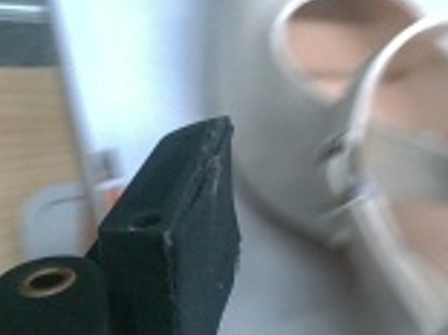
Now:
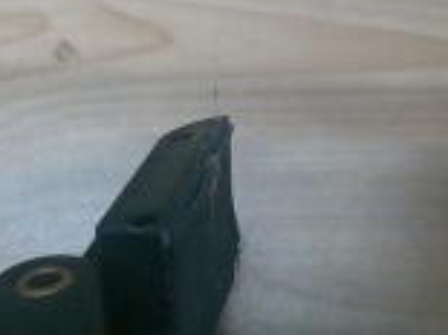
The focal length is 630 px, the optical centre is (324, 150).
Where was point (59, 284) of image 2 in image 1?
on the gripper
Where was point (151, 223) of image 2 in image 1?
on the gripper
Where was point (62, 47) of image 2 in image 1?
out of view
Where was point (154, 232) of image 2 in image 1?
on the gripper
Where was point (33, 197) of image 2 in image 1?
out of view
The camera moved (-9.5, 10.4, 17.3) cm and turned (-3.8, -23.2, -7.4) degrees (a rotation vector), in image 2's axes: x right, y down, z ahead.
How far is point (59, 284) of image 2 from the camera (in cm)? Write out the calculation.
In image 1: it moves with the camera, so can't triangulate
Depth ≈ 6.6 cm
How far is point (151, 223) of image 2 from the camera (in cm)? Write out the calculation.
In image 1: it moves with the camera, so can't triangulate
Depth ≈ 7.1 cm
